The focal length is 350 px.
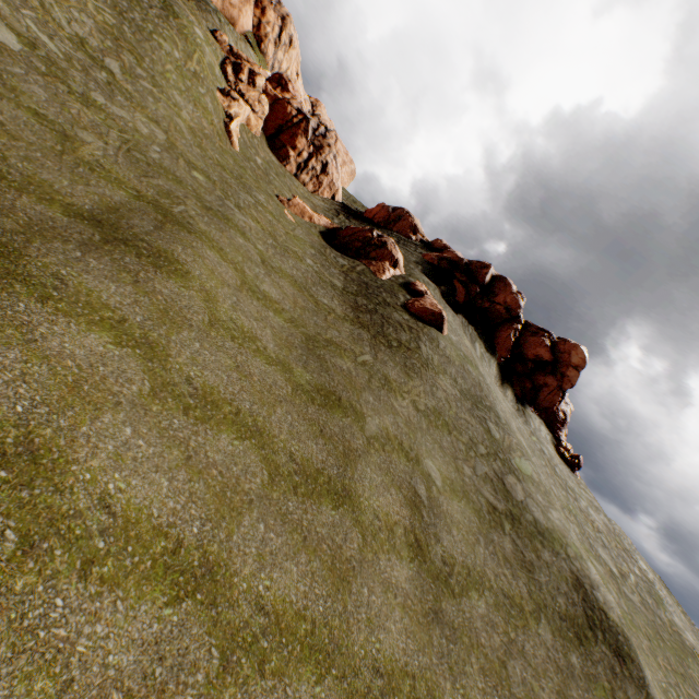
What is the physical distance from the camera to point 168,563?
509cm

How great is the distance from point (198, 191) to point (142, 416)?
1187 centimetres

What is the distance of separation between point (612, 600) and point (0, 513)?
796 inches

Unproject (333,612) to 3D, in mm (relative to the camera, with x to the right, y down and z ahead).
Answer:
(-311, 5164, 6871)

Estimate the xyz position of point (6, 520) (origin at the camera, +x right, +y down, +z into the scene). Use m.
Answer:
(-3.80, 1.89, 3.87)

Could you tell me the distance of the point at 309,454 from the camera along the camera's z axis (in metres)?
9.10

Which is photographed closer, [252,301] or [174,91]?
[252,301]

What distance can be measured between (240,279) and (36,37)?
11.3m

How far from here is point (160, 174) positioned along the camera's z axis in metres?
13.3

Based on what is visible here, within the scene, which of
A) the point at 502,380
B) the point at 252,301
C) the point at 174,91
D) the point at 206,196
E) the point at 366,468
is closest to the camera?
the point at 366,468

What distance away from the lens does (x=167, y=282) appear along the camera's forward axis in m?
8.85

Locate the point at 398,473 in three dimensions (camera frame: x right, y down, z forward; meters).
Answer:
(1.60, 4.08, 11.51)

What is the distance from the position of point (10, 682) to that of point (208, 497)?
3022 millimetres

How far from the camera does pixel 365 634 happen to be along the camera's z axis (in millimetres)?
7117

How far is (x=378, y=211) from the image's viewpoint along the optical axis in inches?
1523

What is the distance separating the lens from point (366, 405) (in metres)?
12.6

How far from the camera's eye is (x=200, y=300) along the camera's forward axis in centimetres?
941

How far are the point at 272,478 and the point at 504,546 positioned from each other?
10.6m

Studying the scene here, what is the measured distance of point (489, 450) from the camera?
17406 millimetres

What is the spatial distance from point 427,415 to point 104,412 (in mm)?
12621

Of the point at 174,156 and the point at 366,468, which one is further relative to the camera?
the point at 174,156

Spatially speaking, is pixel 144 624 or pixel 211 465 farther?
pixel 211 465

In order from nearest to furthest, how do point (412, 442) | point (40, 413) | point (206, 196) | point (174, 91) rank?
point (40, 413)
point (412, 442)
point (206, 196)
point (174, 91)
